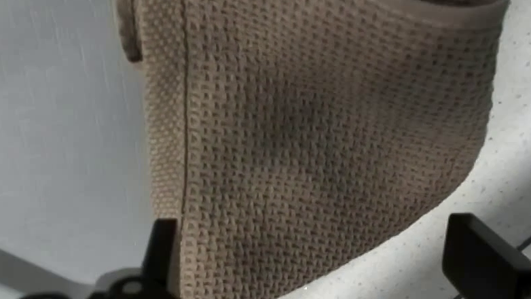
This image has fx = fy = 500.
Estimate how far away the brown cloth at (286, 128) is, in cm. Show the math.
True size ≈ 13.8 cm
Endpoints: (147, 128), (485, 128)
Apparent size = 485 − 147 = 338 px
Depth = focal length × true size / apparent size = 500 × 13.8 / 338 = 20.4 cm
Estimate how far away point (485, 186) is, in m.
0.319
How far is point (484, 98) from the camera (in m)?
0.181
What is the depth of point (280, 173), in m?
0.226
